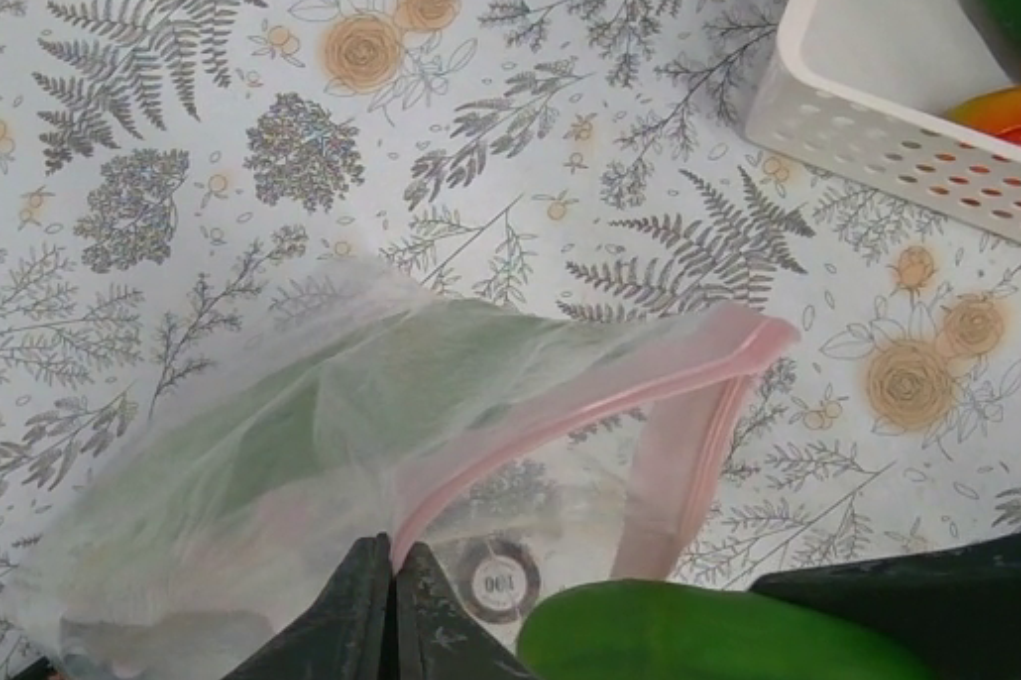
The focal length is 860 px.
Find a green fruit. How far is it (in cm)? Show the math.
Pixel: (631, 641)
Opposite edges: (518, 638), (914, 657)
Span in pixels = √((914 - 518)² + (657 - 638)²) = 396 px
Real span ≈ 7.9 cm
Distance = focal length × real span / span in pixels = 860 × 7.9 / 396 = 17.2 cm
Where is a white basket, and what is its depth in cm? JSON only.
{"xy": [887, 54], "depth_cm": 40.6}
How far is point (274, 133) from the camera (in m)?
0.429
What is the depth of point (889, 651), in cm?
17.0
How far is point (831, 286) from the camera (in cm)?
41.0
